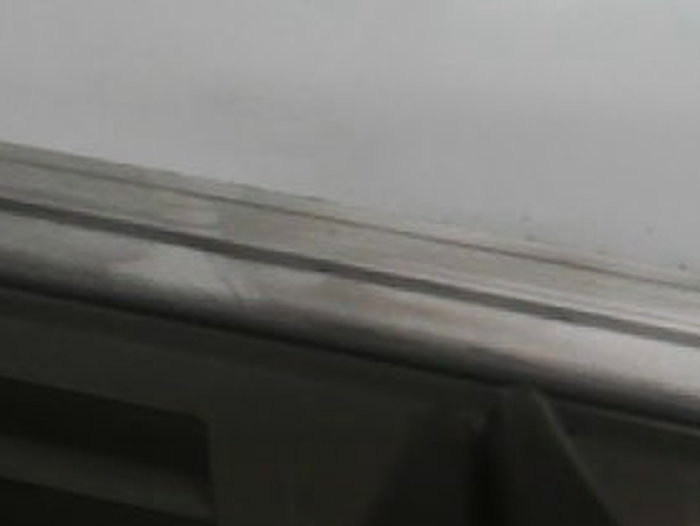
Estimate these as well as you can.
Point to an edge strip. Write 'skip' for anything that's not in the picture.
429,285
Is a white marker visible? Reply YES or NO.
NO
